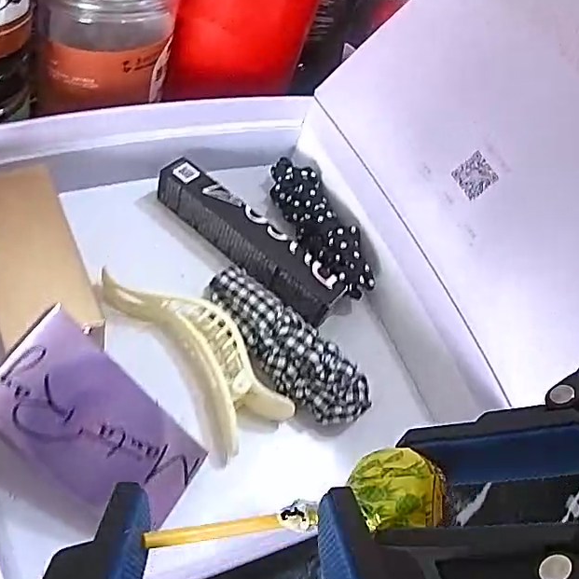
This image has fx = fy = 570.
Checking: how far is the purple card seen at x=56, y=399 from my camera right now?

Maybe 20.3cm.

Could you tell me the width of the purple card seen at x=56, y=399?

Roughly 4.9cm.

